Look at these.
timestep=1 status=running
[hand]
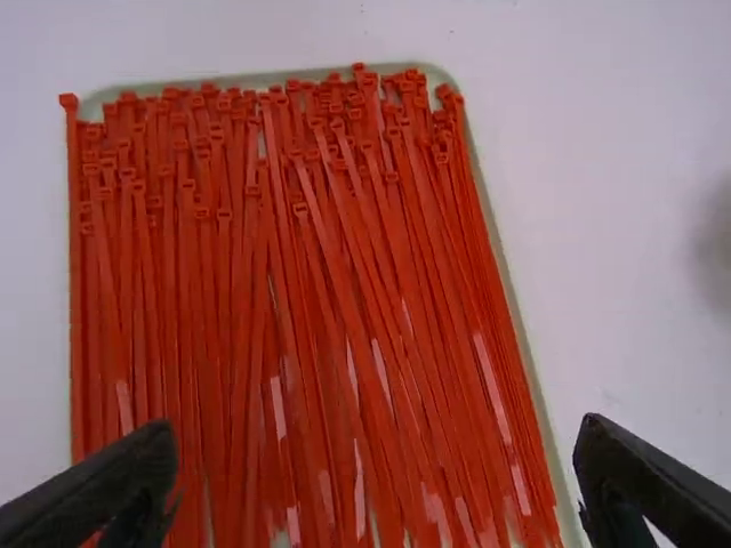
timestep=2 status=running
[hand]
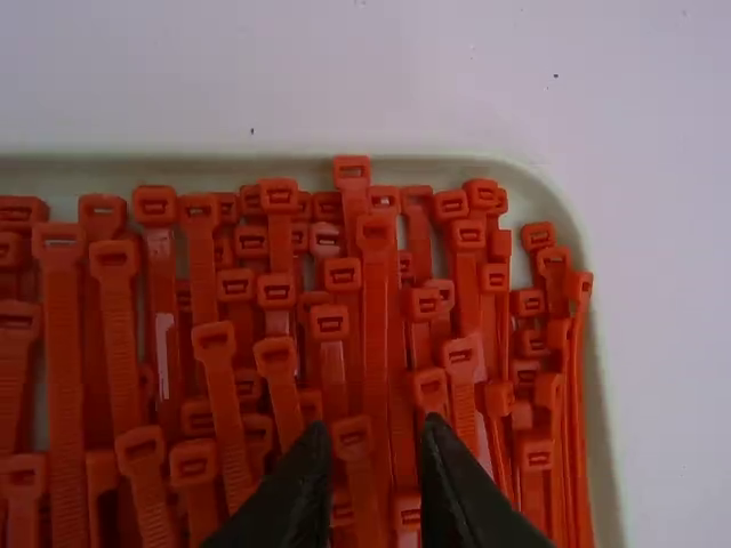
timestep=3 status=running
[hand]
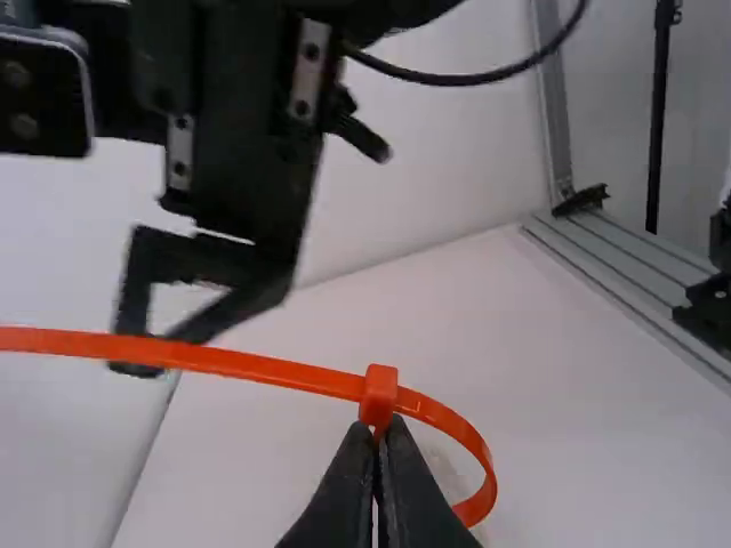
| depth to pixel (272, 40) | 0.151 m |
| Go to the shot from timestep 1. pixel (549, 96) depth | 0.340 m |
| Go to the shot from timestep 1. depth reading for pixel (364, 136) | 0.297 m |
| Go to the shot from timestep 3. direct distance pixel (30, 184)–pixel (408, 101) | 0.594 m |
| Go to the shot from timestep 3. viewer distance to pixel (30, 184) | 0.580 m |
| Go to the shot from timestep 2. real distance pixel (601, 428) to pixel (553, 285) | 0.043 m |
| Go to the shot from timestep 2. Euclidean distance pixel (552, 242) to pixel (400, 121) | 0.059 m |
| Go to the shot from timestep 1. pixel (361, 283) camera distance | 0.270 m |
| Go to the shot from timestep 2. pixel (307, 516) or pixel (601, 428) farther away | pixel (601, 428) |
